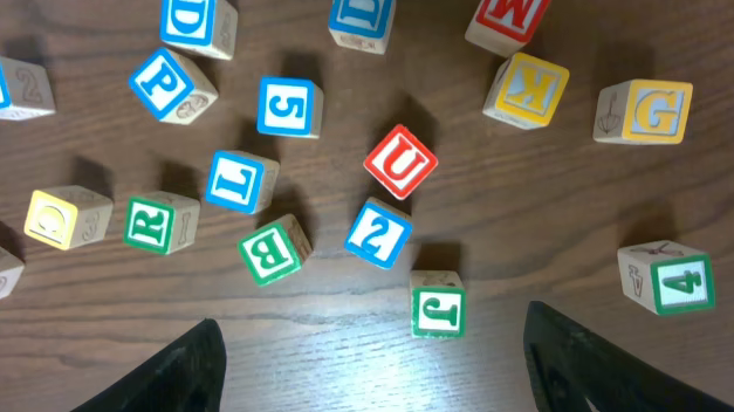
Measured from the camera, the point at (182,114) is 22 centimeters away.
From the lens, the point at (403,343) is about 25 centimeters away.
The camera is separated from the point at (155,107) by 21 centimeters.
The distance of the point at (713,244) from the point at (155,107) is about 34 centimeters.
